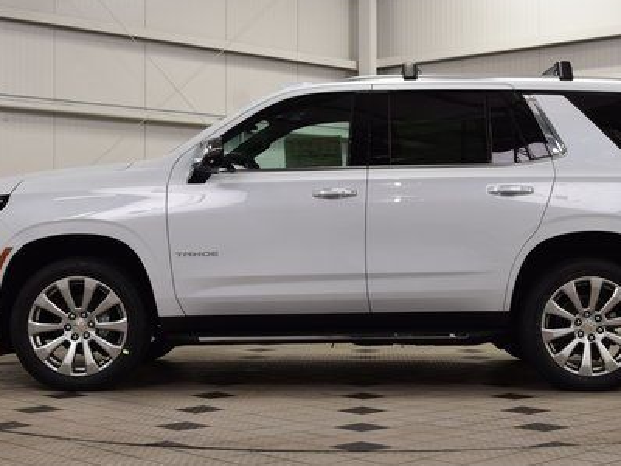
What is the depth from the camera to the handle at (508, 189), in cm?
708.5
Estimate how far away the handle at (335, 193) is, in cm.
708.5
